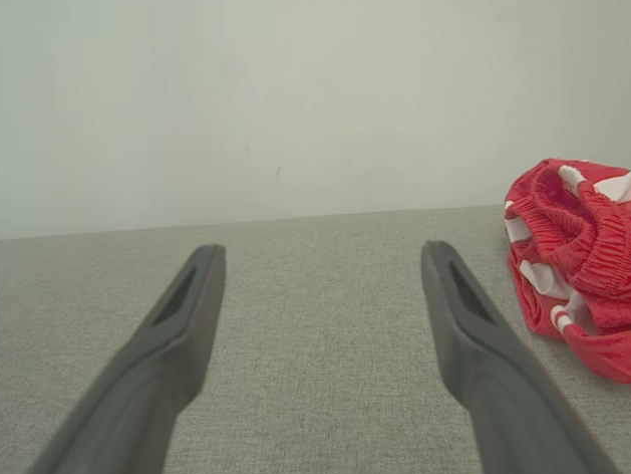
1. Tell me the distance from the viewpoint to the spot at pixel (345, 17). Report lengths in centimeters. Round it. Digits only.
56
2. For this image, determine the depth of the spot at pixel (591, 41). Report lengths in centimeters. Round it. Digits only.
54
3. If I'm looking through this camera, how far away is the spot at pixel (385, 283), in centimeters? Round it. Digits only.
35
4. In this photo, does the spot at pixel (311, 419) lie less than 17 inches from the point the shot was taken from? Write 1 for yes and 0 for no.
1
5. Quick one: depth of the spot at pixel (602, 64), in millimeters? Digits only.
551
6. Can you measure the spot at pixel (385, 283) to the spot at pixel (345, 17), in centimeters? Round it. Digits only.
36
